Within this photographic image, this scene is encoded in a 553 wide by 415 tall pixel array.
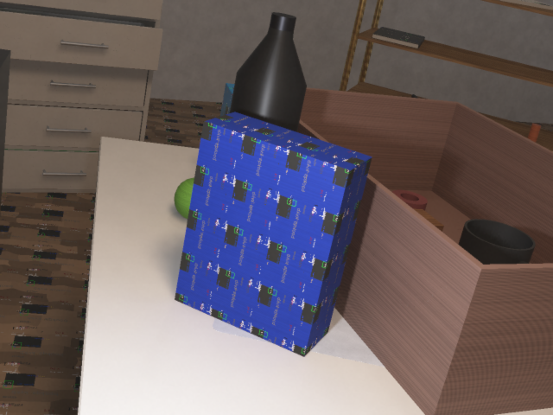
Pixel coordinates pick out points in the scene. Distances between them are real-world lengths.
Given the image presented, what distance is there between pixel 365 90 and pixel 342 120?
4.151 feet

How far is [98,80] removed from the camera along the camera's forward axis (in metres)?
2.562

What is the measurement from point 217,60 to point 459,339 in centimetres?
351.5

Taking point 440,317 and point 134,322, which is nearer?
point 440,317

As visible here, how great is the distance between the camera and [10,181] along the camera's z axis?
8.452 ft

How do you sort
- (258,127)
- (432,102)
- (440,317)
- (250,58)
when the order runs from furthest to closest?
(432,102) → (250,58) → (258,127) → (440,317)

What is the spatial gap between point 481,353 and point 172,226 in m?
0.477

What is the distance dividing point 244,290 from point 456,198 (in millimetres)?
630

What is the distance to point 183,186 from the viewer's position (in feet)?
3.498

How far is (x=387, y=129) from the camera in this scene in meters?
1.315

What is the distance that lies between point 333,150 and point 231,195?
0.116m

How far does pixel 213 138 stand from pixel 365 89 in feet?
5.850

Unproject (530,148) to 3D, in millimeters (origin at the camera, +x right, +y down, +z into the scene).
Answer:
(389, -91, 1185)

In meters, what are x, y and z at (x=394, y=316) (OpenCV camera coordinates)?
(0.125, 0.115, 0.816)

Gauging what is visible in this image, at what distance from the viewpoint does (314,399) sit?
0.752 metres

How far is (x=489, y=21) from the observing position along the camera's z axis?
4761mm

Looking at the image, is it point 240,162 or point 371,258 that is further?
point 371,258

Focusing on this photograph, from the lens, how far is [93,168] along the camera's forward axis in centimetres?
268.4

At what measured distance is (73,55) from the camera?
7.864ft

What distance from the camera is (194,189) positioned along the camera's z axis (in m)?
0.824

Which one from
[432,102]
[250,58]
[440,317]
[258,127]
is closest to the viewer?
[440,317]

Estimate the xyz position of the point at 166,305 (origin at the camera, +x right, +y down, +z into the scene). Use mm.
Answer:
(-123, 109, 861)
